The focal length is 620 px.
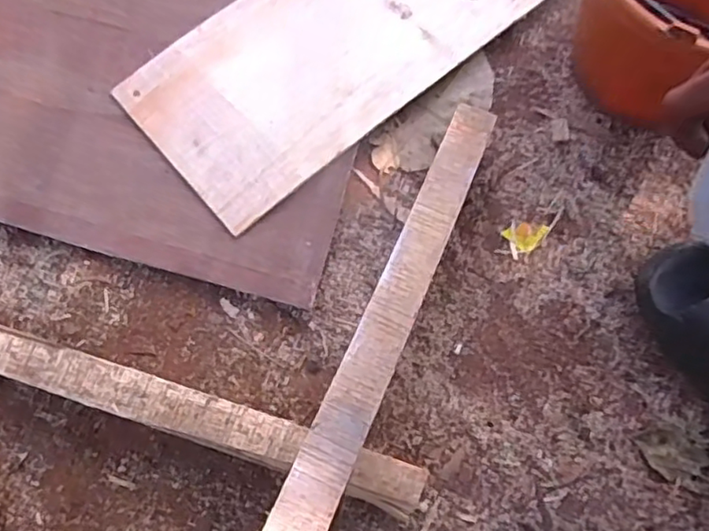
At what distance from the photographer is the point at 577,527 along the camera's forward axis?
538 mm

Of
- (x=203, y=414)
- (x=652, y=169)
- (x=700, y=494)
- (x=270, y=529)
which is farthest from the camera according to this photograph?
(x=652, y=169)

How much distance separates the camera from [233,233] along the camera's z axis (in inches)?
22.60

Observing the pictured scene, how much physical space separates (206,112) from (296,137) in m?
0.10

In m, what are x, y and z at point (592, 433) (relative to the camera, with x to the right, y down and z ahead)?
(0.198, 0.143, 0.564)

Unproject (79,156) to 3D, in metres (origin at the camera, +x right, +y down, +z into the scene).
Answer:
(-0.277, -0.109, 0.589)

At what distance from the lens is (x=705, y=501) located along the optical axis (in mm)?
550

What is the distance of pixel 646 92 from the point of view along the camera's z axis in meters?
0.67

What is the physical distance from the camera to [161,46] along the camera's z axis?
2.083 ft

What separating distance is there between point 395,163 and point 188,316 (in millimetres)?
254

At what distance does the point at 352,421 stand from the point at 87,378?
0.22 metres

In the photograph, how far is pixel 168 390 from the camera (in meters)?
0.49

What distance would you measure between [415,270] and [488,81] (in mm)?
271

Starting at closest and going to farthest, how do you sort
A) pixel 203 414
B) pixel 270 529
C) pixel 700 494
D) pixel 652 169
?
pixel 270 529
pixel 203 414
pixel 700 494
pixel 652 169

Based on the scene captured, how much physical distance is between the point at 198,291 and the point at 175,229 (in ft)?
0.21

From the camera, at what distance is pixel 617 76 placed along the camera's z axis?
67.6 centimetres

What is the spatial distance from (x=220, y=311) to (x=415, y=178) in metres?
0.23

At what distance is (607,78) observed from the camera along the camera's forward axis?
68.2cm

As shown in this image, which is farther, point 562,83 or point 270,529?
point 562,83

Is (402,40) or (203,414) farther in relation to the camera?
(402,40)

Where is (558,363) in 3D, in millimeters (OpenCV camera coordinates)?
(177, 86, 582)

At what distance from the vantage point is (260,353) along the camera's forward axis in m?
0.56
